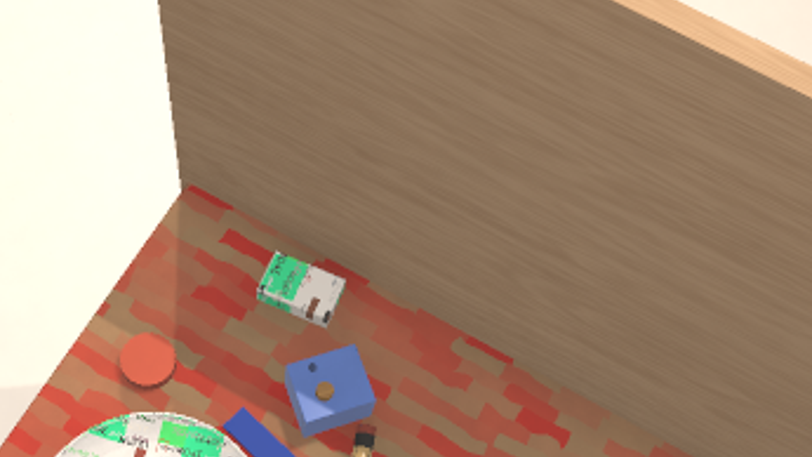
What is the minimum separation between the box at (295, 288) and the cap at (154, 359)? approximately 3.7 inches
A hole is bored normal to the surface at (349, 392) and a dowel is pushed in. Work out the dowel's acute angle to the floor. approximately 89°
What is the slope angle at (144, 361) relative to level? approximately 0°
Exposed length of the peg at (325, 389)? approximately 0.4 inches
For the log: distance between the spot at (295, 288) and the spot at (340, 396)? approximately 5.0 inches
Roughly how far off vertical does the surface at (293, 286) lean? approximately 90°
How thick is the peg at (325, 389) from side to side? approximately 0.6 inches
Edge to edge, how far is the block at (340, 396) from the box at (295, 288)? approximately 1.5 inches
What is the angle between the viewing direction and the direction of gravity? approximately 27°
